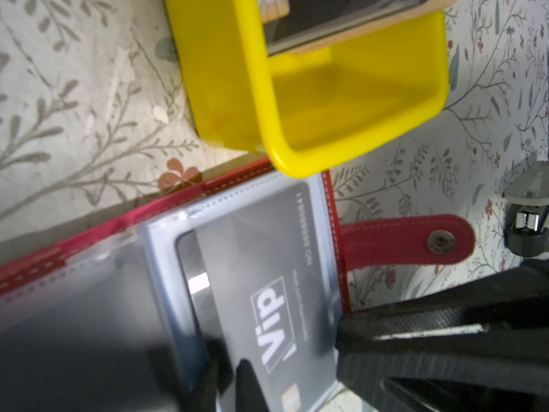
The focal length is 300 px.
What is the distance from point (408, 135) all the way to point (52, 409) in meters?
0.205

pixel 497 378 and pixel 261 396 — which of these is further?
pixel 497 378

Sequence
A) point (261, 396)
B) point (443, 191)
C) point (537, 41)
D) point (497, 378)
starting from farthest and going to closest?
point (537, 41) → point (443, 191) → point (497, 378) → point (261, 396)

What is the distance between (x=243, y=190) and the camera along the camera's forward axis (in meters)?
0.096

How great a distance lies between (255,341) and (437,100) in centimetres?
10.1

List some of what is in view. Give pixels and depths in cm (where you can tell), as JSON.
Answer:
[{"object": "yellow tray", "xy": [353, 123]}, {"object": "black VIP credit card", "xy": [259, 263], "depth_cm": 10.2}]

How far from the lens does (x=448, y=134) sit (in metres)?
0.240

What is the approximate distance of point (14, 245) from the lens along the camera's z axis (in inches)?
2.41

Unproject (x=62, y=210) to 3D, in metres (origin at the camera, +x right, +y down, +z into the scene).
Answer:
(-0.053, 0.001, 0.068)

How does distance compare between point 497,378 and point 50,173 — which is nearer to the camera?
point 50,173

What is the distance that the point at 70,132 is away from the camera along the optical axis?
68 millimetres

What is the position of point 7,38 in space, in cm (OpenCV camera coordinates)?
(-6.0, -3.5, 5.9)

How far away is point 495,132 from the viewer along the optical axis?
0.314 metres

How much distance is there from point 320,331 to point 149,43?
115mm

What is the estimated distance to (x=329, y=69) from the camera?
13.7 centimetres

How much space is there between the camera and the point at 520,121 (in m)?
0.374

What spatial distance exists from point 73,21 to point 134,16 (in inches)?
0.65

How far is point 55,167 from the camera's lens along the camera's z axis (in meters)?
0.067
